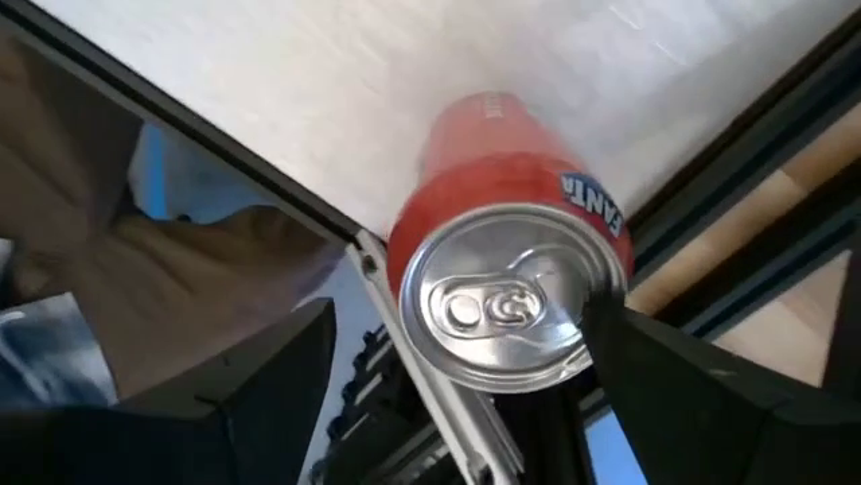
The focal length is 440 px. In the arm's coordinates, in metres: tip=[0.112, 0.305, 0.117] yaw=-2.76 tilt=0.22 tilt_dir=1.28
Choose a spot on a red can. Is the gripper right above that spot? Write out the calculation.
Red can: at (513, 270)
Going straight down, the gripper lands at: (476, 316)
Error right in the image ≈ 0.007 m
Error up in the image ≈ 0.014 m
Image right, in the arm's axes = (cos(yaw), sin(yaw)) = (cos(-2.76), sin(-2.76)) = (-0.928, -0.372)
Image up, in the arm's axes = (-sin(yaw), cos(yaw)) = (0.372, -0.928)
Move = error right · image right + error up · image up = 0.007 · (-0.928, -0.372) + 0.014 · (0.372, -0.928) = (-0.001, -0.016) m
New position = tip + move = (0.112, 0.305) + (-0.001, -0.016) = (0.111, 0.289) m
Distance to move = √((-0.001)² + (-0.016)²) = 0.016 m
Lined up (within 0.02 m)? 0.016 < 0.02, so yes
